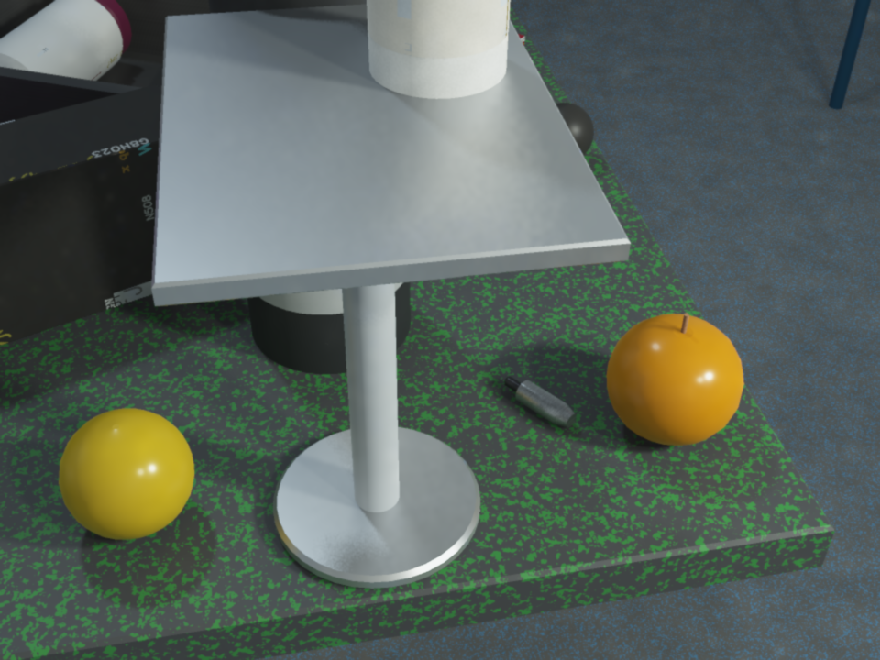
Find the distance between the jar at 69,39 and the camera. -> 75.6 centimetres
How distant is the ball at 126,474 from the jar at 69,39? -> 42.5 centimetres
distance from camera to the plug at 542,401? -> 53.8 centimetres
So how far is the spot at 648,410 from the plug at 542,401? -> 6.0 centimetres
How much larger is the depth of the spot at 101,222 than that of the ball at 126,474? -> 12.9 centimetres
